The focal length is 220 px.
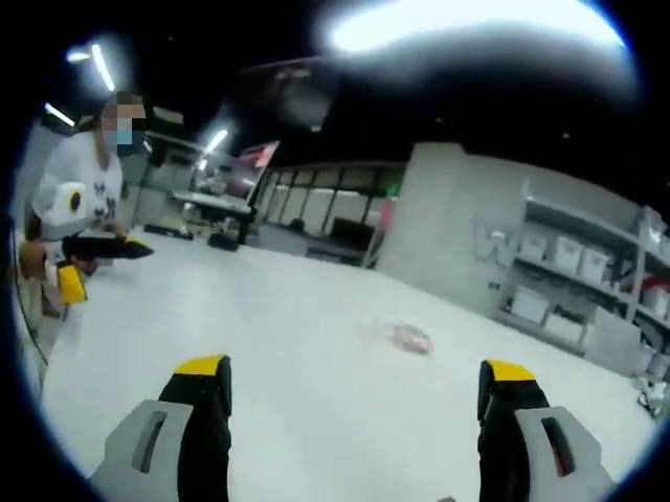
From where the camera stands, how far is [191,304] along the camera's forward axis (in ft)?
0.762

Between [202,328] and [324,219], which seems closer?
[202,328]

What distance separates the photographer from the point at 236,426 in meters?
0.103

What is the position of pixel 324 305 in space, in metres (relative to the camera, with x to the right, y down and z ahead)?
(-0.044, 0.092, 0.423)

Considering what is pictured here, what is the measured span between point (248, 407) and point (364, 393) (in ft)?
0.377

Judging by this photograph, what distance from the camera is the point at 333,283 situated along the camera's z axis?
2.133 ft

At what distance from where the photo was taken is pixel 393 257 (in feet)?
12.709

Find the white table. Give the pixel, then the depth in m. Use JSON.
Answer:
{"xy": [293, 367], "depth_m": 0.201}

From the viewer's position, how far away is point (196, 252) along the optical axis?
45.0 centimetres

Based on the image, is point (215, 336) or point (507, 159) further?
point (507, 159)

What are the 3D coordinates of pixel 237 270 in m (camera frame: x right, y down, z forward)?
(-0.242, 0.026, 0.449)

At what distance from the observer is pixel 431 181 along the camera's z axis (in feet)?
12.106

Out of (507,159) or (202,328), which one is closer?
(202,328)

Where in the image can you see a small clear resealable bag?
(403, 338)

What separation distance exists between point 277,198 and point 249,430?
6247 mm

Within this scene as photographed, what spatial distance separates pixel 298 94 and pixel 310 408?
85.9 cm

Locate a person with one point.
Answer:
(107, 176)

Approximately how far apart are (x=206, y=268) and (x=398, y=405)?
1.349 ft

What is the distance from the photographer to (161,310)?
7.34 inches

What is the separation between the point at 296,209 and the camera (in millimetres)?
5418
